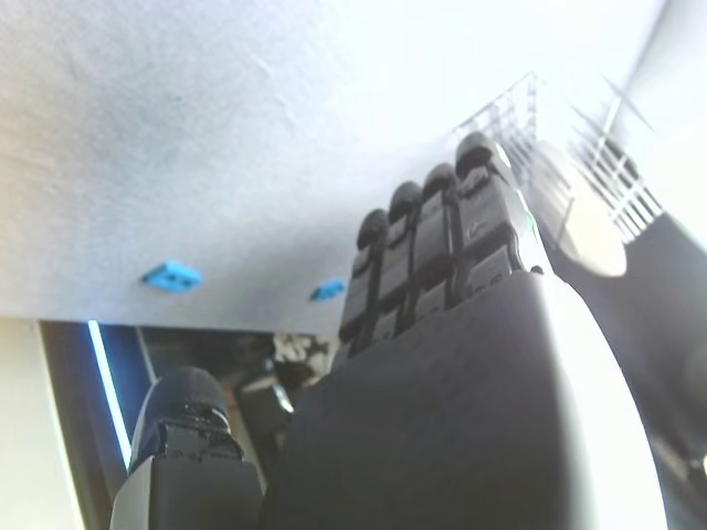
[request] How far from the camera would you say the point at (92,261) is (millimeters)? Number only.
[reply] 263
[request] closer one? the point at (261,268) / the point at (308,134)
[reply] point at (308,134)
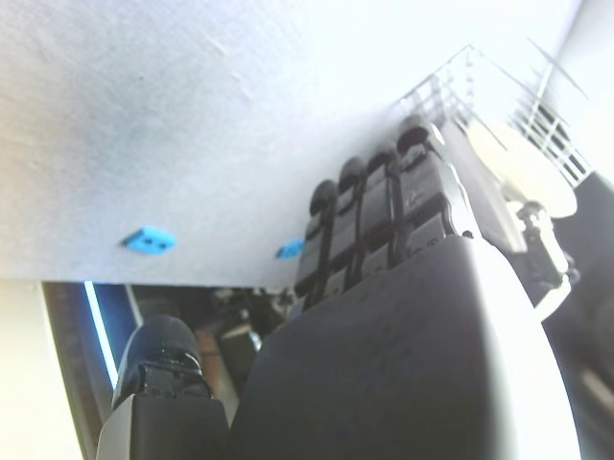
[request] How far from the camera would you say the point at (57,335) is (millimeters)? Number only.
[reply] 465
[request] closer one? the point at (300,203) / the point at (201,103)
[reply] point at (201,103)
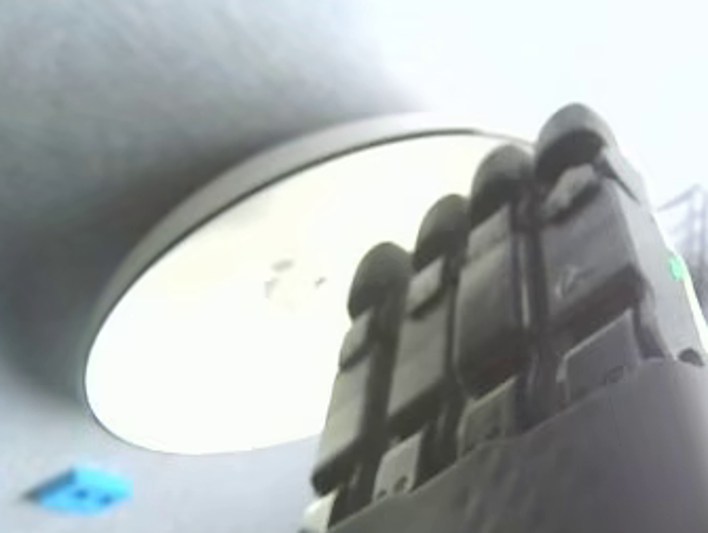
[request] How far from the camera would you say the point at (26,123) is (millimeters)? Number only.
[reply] 171
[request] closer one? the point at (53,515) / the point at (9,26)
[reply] point at (9,26)
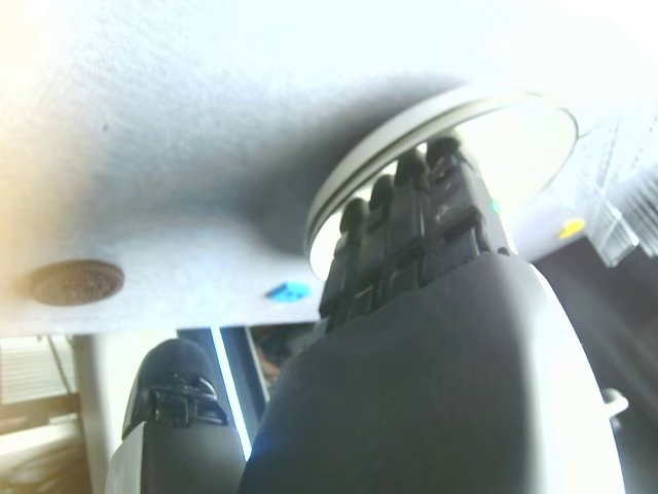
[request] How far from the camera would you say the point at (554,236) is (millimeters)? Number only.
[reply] 666
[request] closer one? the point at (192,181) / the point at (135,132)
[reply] point at (135,132)
